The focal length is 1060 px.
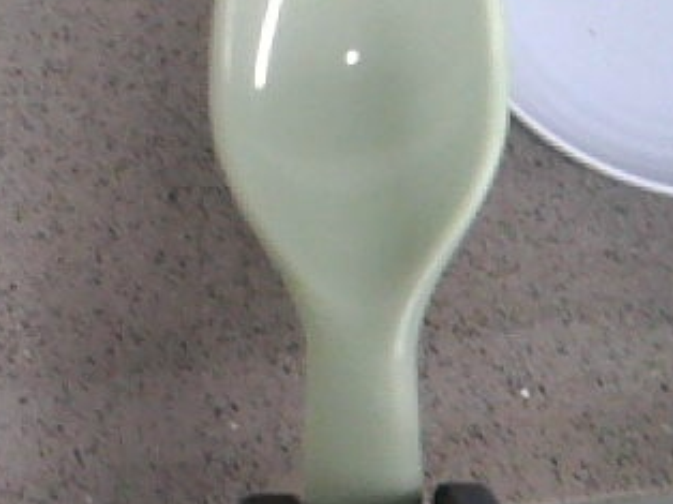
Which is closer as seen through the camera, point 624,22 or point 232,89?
point 232,89

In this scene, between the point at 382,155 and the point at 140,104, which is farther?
the point at 140,104

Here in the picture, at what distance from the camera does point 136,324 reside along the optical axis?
373 mm

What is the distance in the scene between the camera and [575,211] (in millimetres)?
394

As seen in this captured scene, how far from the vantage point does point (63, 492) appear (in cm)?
35.2

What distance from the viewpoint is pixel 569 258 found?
15.27 inches

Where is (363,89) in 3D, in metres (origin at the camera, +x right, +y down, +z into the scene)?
(0.004, -0.021, 0.141)

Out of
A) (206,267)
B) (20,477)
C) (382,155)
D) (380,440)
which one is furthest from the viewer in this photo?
(206,267)

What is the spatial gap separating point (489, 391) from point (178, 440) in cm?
10.9

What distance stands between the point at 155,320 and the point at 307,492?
26.7cm

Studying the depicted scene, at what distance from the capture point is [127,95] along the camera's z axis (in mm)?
403

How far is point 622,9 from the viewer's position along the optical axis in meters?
0.42

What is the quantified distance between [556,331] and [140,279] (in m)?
0.15

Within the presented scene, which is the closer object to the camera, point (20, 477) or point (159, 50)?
point (20, 477)

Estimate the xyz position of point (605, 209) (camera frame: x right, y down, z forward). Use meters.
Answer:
(0.100, -0.016, 0.395)

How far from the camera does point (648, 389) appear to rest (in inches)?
14.67

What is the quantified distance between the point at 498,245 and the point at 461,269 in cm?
1.7

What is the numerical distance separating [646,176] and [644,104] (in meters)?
0.04

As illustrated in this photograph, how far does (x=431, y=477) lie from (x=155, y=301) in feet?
0.38

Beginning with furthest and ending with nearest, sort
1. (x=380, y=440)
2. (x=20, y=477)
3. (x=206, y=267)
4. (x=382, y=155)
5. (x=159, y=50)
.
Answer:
(x=159, y=50) → (x=206, y=267) → (x=20, y=477) → (x=382, y=155) → (x=380, y=440)

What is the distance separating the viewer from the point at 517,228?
1.282 ft

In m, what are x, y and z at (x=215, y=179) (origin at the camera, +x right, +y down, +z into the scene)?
(-0.045, -0.027, 0.393)

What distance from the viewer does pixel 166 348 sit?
0.37 metres
